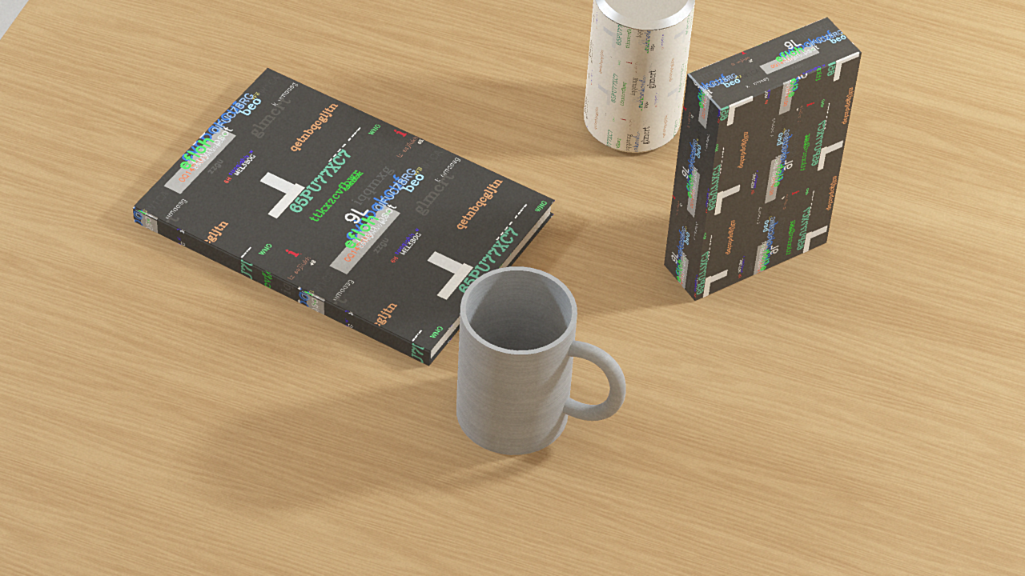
Is pixel (368, 316) out past 4 m from the camera? Format: JSON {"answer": false}
what is distance of the mug @ (524, 382) to the camera
I need it in metres. Format: JSON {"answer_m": 1.68}
Taking depth into account, what's the distance between the can @ (637, 72) and the book @ (343, 213) in metres? Format: JSON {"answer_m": 0.21}
Could you estimate how far the box @ (760, 157) is from the camera in metres? Format: JSON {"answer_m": 1.75}
how far away is pixel (927, 250) from the camera in this shot
I need it in metres. Format: JSON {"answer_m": 1.86}
